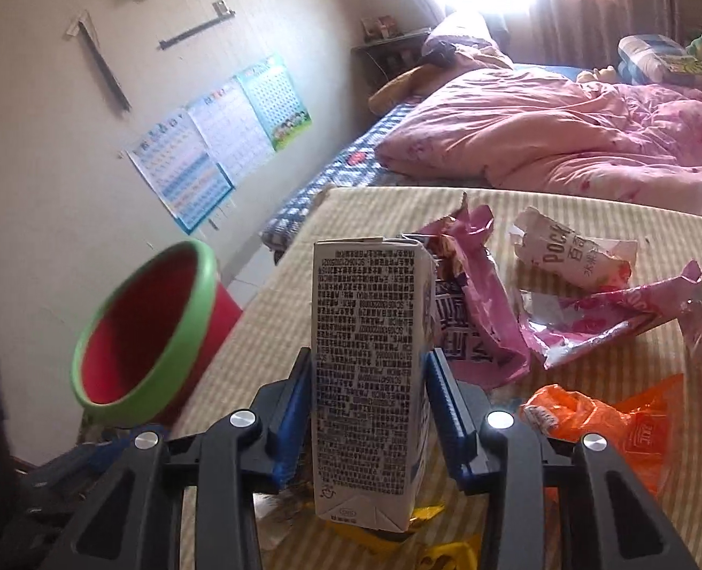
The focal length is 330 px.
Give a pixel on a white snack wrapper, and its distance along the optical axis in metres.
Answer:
[572,254], 0.191 metres

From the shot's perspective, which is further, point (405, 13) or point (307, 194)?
point (405, 13)

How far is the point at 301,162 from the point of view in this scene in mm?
2101

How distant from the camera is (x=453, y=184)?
0.87 meters

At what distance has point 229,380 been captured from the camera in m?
0.27

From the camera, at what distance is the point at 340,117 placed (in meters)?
2.29

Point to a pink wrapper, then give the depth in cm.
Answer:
(610, 318), 16.6 cm

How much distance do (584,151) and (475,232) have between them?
719 mm

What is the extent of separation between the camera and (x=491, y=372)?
0.591ft

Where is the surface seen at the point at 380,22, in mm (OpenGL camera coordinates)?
(217, 2267, -2164)

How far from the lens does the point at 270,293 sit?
1.072ft

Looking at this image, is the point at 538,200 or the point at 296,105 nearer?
the point at 538,200

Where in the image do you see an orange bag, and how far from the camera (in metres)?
(599, 414), 0.112 metres

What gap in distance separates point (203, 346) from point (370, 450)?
22.5 centimetres

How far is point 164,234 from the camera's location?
145.8 cm

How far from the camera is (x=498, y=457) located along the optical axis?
0.06 meters

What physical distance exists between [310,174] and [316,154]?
0.16 metres

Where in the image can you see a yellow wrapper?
(444, 564)

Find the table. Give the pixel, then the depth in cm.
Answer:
(248, 371), 27.2 cm

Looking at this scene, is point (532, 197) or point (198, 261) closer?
point (532, 197)

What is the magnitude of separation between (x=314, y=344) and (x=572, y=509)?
93mm

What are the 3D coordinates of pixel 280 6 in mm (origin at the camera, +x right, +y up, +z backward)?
(-503, 1851, -1569)

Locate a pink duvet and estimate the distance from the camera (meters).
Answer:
(583, 142), 0.629 meters
